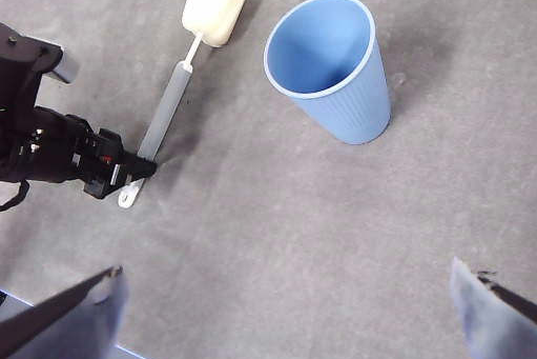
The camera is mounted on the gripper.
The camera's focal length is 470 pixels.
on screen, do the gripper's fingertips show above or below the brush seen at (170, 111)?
below

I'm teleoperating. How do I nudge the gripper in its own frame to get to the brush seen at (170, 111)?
left by 130 mm, down by 34 mm, forward by 382 mm

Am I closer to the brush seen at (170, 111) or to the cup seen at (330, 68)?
cup

